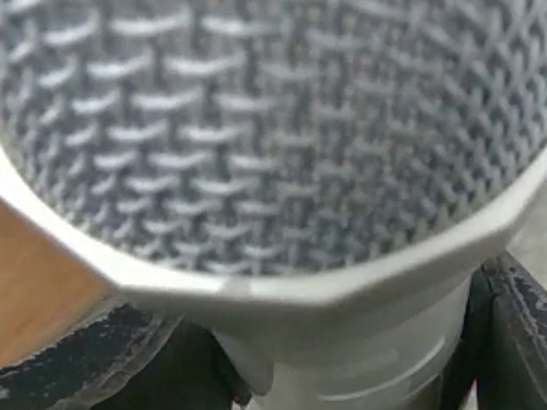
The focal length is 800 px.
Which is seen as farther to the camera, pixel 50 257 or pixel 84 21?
pixel 50 257

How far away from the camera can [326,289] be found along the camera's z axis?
0.070 m

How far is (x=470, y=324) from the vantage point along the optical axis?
127 mm

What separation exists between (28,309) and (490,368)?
1.431ft

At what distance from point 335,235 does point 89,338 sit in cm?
4.3

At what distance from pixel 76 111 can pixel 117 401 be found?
31 mm

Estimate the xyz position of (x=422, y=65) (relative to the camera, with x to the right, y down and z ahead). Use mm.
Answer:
(11, -11, 59)

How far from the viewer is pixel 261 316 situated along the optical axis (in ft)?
0.244

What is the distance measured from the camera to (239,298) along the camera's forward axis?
0.228 feet

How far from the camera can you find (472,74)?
0.205 ft

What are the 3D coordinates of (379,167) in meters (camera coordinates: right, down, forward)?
(0.009, -0.003, 0.064)

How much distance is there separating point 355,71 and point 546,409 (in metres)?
0.040

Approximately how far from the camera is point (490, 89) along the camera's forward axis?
6.4cm

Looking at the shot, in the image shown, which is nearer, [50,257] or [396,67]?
[396,67]

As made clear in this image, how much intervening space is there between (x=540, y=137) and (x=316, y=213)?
0.024 metres

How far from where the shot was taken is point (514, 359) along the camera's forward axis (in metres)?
0.093

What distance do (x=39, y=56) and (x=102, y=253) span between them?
1.9 cm

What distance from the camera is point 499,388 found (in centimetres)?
10.9

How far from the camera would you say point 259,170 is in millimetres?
62

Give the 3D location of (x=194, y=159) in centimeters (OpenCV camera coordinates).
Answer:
(-0.6, -0.4, 6.2)
